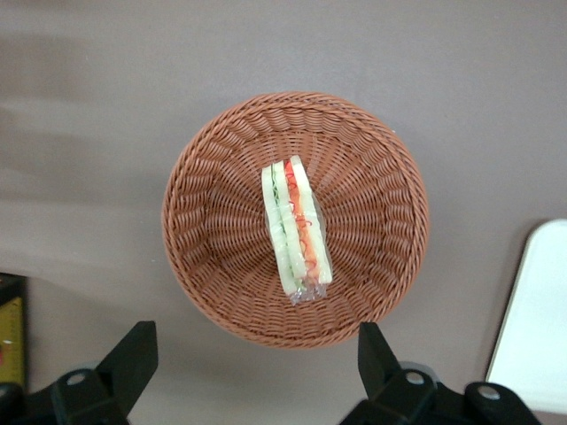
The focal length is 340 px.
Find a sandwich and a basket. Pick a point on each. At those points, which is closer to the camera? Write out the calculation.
Sandwich: at (298, 229), depth ≈ 33.7 cm
Basket: at (196, 222), depth ≈ 41.5 cm
Depths: 33.7 < 41.5
Answer: sandwich
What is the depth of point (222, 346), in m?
0.478
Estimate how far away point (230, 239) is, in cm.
42.8
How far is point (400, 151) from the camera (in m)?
0.353
